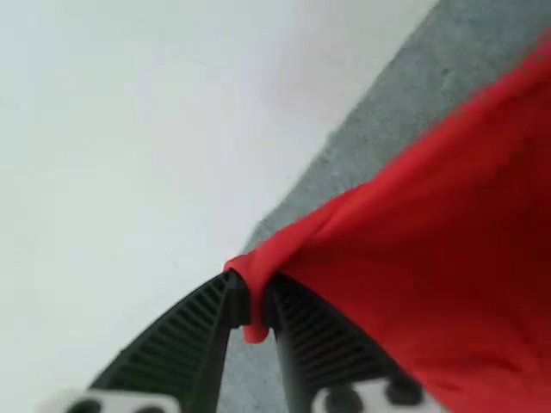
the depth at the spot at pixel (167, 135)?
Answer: 27.7 centimetres
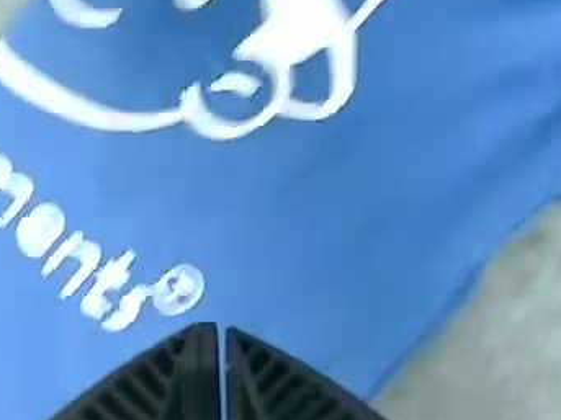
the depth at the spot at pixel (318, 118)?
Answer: 20.8 centimetres
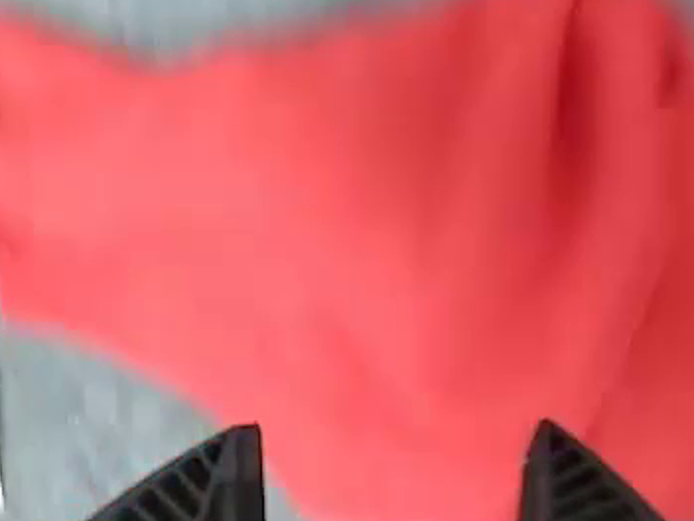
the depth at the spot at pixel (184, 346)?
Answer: 27.3 centimetres
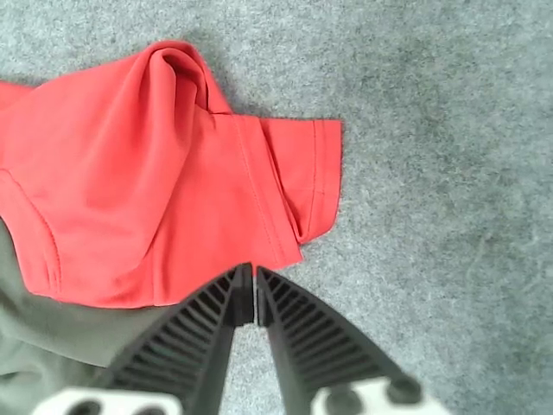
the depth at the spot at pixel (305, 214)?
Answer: 26.9 centimetres
